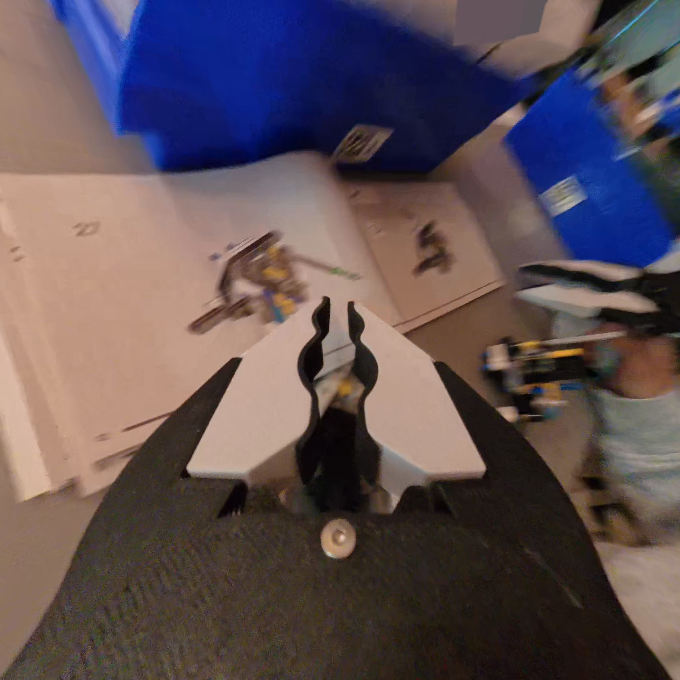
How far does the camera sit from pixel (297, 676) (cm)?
4
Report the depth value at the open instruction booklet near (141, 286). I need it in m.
0.14
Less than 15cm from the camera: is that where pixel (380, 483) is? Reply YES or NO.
YES
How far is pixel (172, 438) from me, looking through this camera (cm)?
7
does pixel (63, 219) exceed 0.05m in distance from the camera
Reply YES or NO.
YES
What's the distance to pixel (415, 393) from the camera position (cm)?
8
